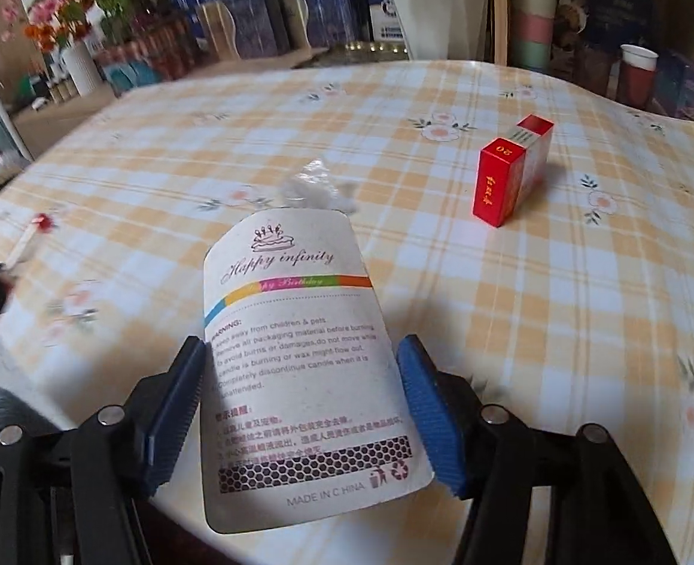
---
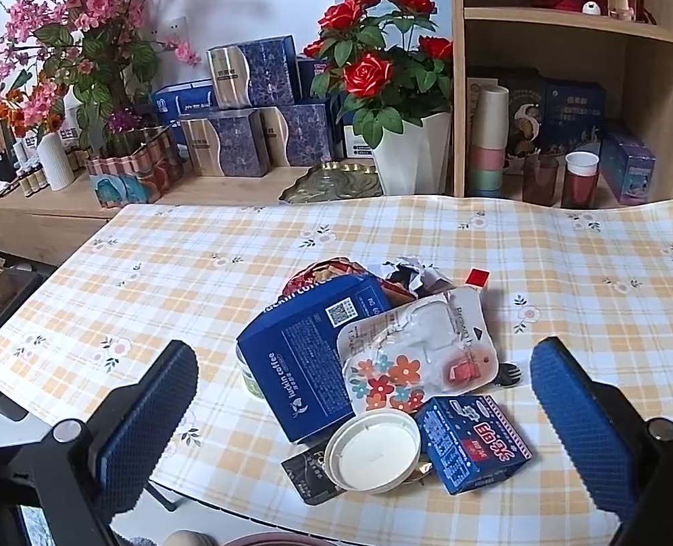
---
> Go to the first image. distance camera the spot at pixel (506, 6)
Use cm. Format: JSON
{"value_cm": 35.8}
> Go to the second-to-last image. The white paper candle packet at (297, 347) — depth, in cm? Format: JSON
{"value_cm": 10.9}
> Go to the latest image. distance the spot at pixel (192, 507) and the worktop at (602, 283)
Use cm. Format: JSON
{"value_cm": 94.0}
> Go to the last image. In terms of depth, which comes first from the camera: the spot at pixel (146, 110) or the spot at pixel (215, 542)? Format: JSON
{"value": "spot at pixel (215, 542)"}
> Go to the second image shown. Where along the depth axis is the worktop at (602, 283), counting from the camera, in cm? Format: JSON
{"value_cm": 52.3}
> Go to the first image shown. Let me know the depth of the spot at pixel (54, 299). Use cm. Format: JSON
{"value_cm": 25.0}
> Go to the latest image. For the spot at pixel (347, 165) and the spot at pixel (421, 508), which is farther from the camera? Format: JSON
{"value": "spot at pixel (347, 165)"}
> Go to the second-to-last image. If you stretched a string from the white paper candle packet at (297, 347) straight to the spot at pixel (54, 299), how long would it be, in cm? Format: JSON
{"value_cm": 27.9}
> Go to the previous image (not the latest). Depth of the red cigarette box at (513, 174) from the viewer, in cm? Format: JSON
{"value_cm": 22.4}
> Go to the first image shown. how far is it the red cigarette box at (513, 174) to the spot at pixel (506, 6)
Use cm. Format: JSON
{"value_cm": 33.7}
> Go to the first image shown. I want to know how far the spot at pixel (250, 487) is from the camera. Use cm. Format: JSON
{"value_cm": 8.3}
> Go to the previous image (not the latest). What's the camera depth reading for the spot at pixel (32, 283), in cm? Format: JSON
{"value_cm": 26.6}
